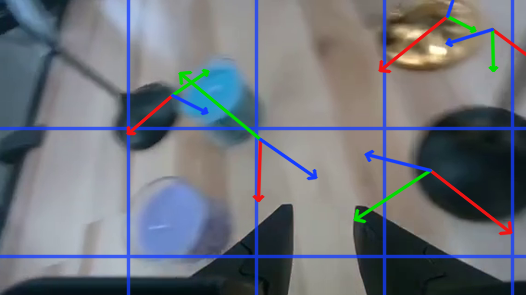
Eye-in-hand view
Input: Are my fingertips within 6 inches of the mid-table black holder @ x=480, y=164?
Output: Yes
